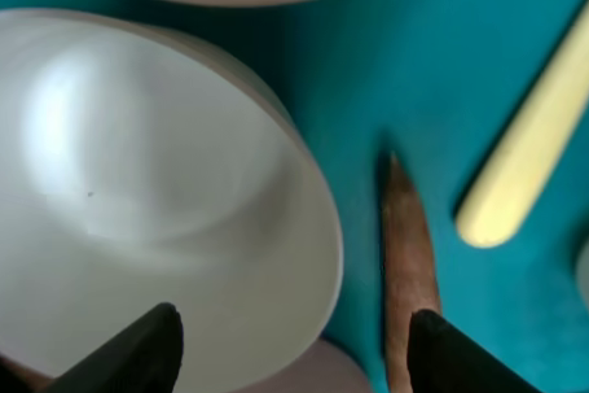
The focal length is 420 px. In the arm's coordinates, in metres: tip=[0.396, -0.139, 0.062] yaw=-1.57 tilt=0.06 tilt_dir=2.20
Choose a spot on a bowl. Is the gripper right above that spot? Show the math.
Bowl: at (104, 184)
Where the gripper would land: (300, 217)
Error right in the picture ≈ -0.067 m
Error up in the picture ≈ 0.005 m
Picture right, in the arm's axes = (cos(yaw), sin(yaw)) = (cos(-1.57), sin(-1.57)) = (0.001, -1.000)
Picture up, in the arm's axes = (-sin(yaw), cos(yaw)) = (1.000, 0.001)
Move = error right × picture right + error up × picture up = -0.067 × (0.001, -1.000) + 0.005 × (1.000, 0.001) = (0.005, 0.067) m
Goal = tip + move = (0.396, -0.139) + (0.005, 0.067) = (0.401, -0.072) m
Distance to move = √(0.005² + 0.067²) = 0.067 m
Lined up (within 0.02 m)? 0.067 ≥ 0.02, so no
